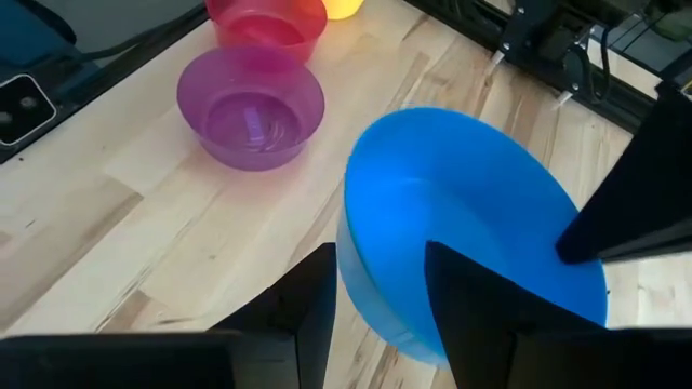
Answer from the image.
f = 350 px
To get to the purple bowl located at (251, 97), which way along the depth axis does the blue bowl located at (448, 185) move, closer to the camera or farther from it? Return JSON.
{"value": "farther"}

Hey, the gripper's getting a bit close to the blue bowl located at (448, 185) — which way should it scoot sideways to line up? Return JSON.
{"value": "right"}

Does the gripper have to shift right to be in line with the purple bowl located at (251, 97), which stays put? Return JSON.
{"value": false}

